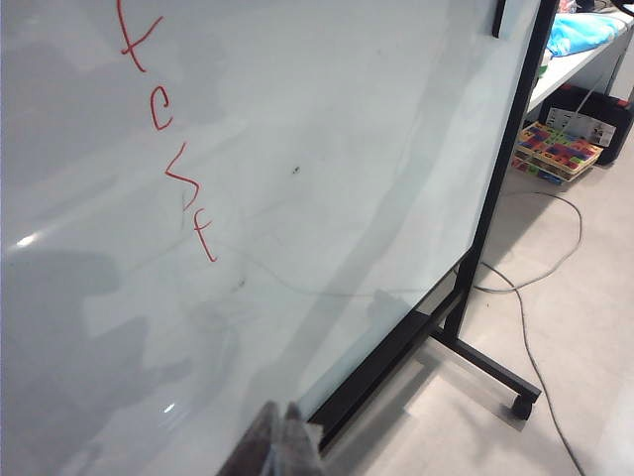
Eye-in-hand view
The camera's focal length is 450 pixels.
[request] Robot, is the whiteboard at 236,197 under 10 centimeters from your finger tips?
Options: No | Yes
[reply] No
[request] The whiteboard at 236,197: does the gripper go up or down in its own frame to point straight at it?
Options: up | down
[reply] down
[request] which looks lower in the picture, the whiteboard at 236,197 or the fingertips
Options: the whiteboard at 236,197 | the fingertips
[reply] the fingertips
